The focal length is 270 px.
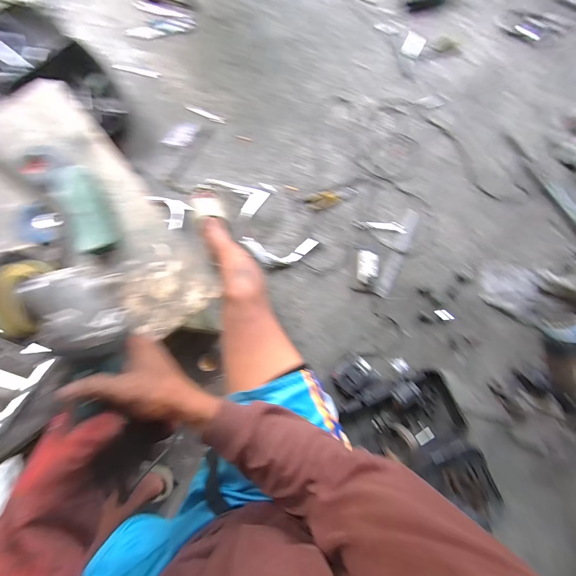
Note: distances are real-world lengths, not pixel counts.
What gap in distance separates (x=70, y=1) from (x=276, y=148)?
1.336 m

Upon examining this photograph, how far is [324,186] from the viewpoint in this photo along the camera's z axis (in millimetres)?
1009

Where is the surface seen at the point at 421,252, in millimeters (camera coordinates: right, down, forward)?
(472, -127, 957)

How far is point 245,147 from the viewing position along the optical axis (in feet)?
3.481

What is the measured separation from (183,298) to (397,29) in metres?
1.546

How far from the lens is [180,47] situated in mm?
1213

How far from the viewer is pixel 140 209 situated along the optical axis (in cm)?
55.3

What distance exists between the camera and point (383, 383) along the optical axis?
0.851 m

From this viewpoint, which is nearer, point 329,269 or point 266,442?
point 266,442

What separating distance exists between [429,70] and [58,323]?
62.09 inches

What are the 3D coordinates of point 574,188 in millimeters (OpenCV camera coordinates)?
(1156, -401, 1089)

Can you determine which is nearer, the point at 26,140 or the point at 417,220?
the point at 26,140

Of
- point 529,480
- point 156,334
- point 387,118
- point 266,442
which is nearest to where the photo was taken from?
point 266,442

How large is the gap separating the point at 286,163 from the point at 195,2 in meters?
0.980

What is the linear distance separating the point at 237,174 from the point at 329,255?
1.527 feet

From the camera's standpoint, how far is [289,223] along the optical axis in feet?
3.284

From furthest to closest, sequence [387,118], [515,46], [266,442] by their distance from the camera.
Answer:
[515,46] > [387,118] > [266,442]

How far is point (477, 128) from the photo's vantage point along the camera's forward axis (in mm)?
1135

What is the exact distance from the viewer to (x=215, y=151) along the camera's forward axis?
1.072m

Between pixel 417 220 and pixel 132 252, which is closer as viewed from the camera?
pixel 132 252

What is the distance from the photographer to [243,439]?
321mm

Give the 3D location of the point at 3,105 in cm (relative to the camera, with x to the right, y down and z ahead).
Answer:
(-61.0, -39.0, 57.9)

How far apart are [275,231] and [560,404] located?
3.223 feet
